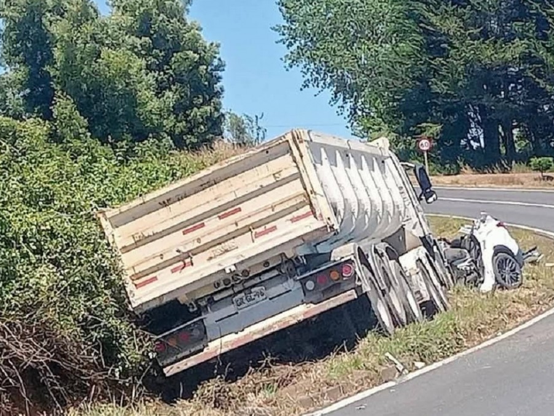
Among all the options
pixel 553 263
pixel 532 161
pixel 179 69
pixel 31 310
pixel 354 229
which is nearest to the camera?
pixel 31 310

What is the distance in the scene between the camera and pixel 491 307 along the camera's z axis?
12.2 metres

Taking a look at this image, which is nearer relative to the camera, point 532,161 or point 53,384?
point 53,384

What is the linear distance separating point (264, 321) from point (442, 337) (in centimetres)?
199

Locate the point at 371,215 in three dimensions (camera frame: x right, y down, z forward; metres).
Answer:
(1.14, 0.09, 12.06)

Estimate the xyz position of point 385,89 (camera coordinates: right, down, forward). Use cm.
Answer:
(521, -573, 4828)

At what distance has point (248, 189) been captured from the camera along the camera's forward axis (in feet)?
32.4

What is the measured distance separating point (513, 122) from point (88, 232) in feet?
130

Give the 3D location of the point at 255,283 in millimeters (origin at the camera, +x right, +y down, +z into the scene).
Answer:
(-214, 761, 10045)

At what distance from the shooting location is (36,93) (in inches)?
1101

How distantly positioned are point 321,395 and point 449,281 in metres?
6.00

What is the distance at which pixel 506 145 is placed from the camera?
48.4m

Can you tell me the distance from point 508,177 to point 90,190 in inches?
1310

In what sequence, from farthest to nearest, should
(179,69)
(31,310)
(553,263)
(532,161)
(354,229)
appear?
(532,161) → (179,69) → (553,263) → (354,229) → (31,310)

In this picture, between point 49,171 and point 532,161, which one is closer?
point 49,171

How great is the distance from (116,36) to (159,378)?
19711 millimetres

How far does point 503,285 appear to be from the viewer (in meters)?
14.2

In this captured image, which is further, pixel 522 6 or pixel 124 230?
pixel 522 6

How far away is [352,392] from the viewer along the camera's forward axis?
9.30 meters

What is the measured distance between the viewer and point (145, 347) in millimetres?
9954

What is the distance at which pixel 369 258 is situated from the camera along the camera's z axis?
10942 mm

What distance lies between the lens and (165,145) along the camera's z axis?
24.5m

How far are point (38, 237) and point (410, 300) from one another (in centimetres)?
469
